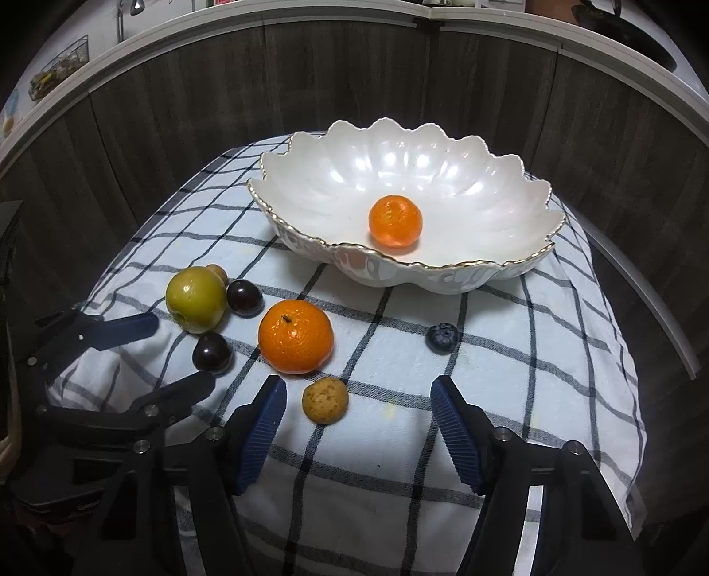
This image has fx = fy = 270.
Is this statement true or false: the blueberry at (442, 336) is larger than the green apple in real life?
false
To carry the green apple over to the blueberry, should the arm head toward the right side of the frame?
yes
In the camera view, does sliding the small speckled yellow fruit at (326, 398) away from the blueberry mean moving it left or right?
left
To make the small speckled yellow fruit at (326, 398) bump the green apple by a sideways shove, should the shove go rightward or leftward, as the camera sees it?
leftward
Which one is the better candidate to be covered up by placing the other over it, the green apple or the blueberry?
the blueberry
